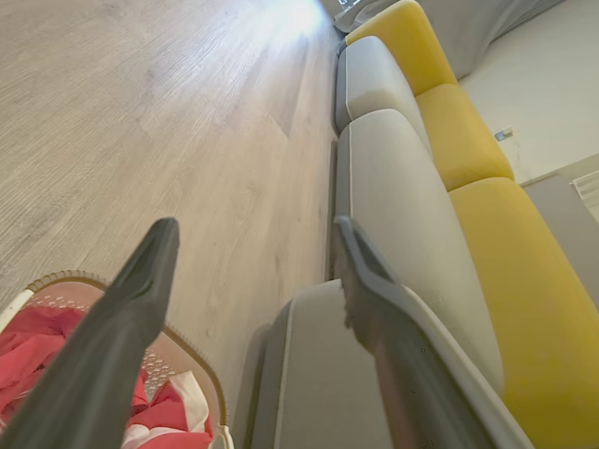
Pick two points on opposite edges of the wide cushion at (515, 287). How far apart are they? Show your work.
Actual size ≈ 116.0 cm
Endpoints: (462, 186), (598, 446)
Size in pixels = √((598 − 462)² + (446 − 186)²) = 293 px
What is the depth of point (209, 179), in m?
0.938
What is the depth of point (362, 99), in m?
1.976
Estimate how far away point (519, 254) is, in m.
1.505
